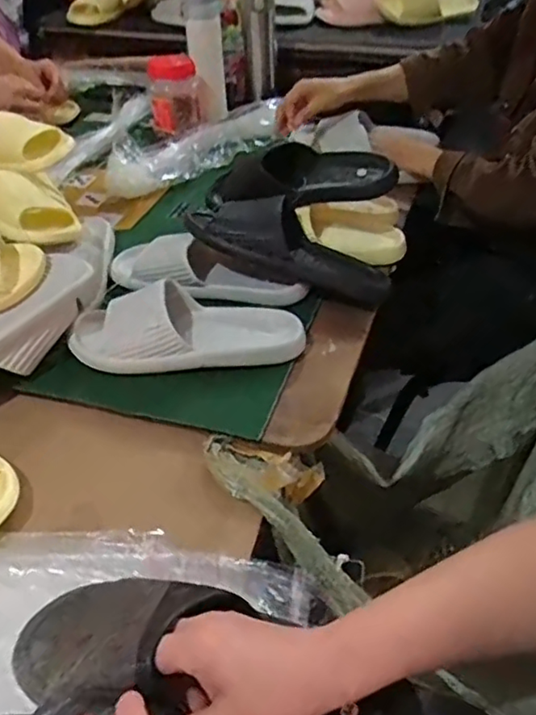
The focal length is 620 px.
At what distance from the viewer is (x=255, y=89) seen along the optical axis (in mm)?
1337

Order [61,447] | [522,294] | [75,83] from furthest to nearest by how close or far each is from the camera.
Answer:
1. [75,83]
2. [522,294]
3. [61,447]

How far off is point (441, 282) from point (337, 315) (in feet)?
1.219

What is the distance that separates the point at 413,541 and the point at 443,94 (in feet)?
2.695

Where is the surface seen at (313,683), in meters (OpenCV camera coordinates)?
(0.026, 0.188, 0.351)

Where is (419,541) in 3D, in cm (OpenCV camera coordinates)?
(26.5, 32.4, 107.5)

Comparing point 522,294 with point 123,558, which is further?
point 522,294

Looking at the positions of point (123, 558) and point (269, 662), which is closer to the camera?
point (269, 662)

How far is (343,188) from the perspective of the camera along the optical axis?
2.779 ft

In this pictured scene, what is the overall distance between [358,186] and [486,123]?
48.6 cm

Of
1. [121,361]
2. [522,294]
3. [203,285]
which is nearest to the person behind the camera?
[121,361]

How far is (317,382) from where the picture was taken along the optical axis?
0.675 m

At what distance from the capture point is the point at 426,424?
0.866 metres

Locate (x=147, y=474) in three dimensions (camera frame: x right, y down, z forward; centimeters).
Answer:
(-11.5, 11.2, 59.1)

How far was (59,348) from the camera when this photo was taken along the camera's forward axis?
706 millimetres

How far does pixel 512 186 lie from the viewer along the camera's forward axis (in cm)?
92.5

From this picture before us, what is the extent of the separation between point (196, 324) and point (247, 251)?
11.4cm

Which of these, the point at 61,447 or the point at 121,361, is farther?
the point at 121,361

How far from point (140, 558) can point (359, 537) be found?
0.616m

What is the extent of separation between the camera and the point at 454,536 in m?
1.073

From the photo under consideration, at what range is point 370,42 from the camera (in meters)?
1.279

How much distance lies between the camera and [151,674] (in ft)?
1.209

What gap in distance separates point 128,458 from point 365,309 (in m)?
0.343
